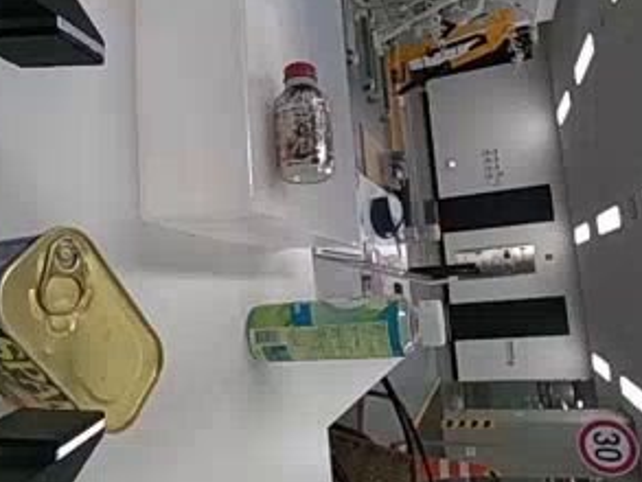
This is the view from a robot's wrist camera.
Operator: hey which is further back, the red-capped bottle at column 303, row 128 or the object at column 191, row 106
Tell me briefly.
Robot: The red-capped bottle is the farther one.
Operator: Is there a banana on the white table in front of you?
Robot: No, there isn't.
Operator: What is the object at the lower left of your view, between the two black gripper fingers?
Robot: It is a rectangular food can with a pull tab.
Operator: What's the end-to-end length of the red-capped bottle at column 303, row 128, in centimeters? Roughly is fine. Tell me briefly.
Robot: I'd say 14 cm.
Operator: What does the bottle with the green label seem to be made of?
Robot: It seems to be made of clear plastic.
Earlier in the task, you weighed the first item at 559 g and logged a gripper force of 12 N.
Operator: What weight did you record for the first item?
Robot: I recorded a weight of 559 g for the first item.
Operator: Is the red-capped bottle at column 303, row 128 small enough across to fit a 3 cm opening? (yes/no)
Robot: No
